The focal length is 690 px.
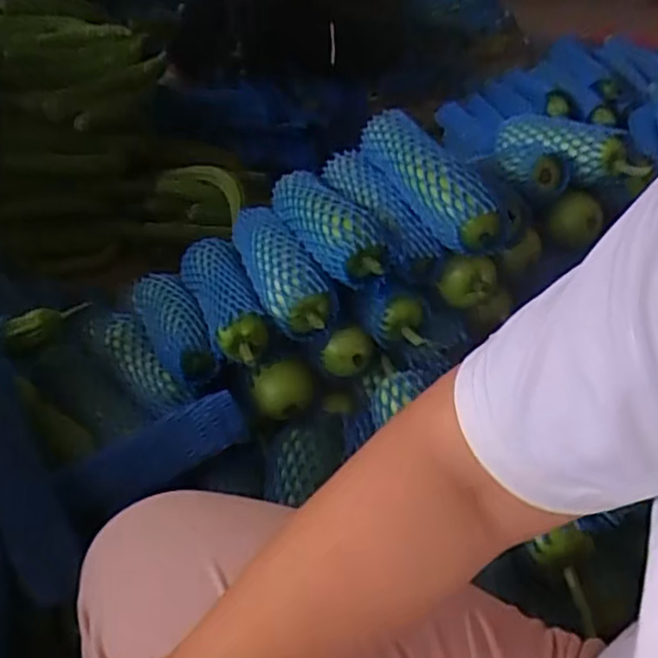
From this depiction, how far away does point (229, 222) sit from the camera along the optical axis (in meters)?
1.29

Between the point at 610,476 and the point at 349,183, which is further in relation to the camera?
the point at 349,183

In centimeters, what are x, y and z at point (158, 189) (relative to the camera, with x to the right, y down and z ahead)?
(-31.3, -25.7, 126.6)

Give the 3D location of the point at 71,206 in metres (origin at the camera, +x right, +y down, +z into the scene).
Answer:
(-0.459, -0.218, 1.227)

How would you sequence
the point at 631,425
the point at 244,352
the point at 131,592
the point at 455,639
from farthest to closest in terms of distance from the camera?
the point at 244,352 → the point at 131,592 → the point at 455,639 → the point at 631,425

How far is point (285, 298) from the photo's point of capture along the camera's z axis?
0.67 metres

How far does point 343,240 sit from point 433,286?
10.9 centimetres

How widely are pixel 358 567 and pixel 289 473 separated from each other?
14.00 inches

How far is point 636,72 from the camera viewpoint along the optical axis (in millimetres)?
1202

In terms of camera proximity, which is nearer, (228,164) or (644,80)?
(644,80)

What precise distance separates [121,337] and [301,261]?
240 millimetres

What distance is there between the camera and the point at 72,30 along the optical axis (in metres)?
1.23

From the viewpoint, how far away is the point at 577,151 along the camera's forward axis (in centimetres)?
75.2

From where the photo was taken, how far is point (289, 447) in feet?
2.24

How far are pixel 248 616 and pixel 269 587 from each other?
1.5cm

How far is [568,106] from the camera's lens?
1.20m

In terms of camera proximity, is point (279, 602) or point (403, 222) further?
point (403, 222)

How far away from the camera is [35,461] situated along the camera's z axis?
2.105ft

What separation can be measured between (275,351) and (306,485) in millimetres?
132

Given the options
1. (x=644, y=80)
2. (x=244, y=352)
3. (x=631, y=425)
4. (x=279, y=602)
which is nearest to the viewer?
(x=631, y=425)

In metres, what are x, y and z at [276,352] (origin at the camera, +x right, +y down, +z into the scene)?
(-0.052, 0.024, 0.682)

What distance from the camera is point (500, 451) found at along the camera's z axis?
290mm

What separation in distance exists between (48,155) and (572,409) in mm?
1083
